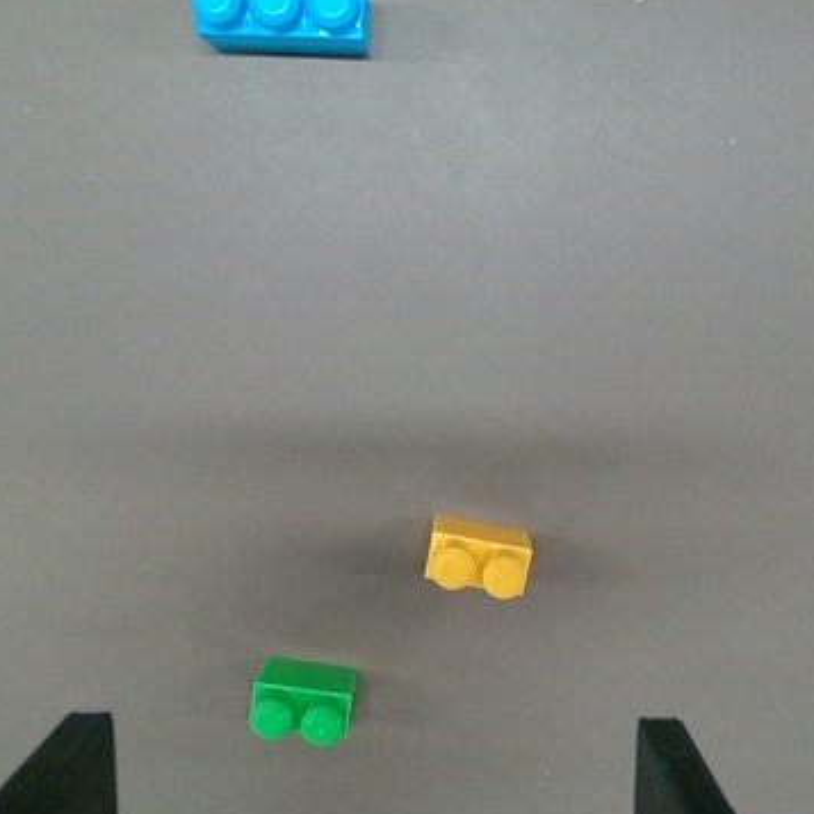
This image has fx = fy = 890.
Suppose the image is a map with north at the top. Is the blue three-stud brick at <274, 14> north of the green two-stud brick at <304, 698>? yes
If someone looks at this photo as it is, which side, right or left, should they search for the blue three-stud brick at <274, 14>? left
Imagine showing someone this image flipped left-to-right; which object would they see farther right, the blue three-stud brick at <274, 14> or the yellow block at <470, 552>? the blue three-stud brick
To widen the gap between the green two-stud brick at <304, 698> and the yellow block at <470, 552>, which way in the picture should the green two-stud brick at <304, 698> be slid, left or right? left
